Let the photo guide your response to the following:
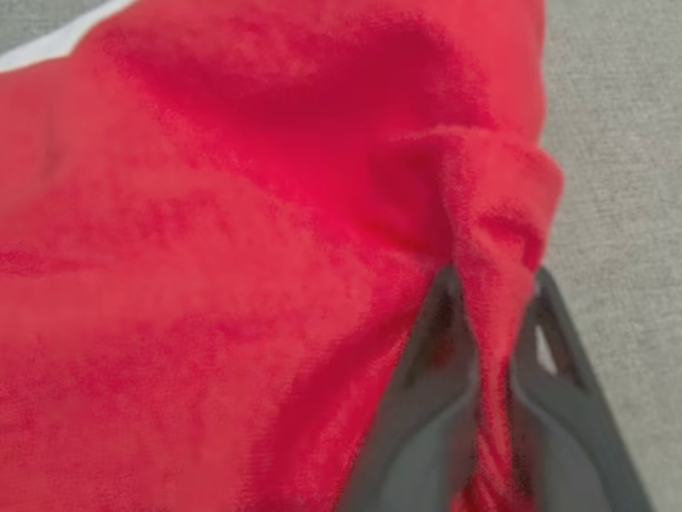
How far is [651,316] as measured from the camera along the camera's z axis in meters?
0.159

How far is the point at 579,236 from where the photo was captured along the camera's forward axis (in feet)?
0.553

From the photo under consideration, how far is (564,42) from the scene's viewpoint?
0.199 meters

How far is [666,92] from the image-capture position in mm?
195

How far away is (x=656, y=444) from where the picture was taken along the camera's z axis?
5.70 inches

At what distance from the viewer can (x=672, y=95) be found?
0.638 ft

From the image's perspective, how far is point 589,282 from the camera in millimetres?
163
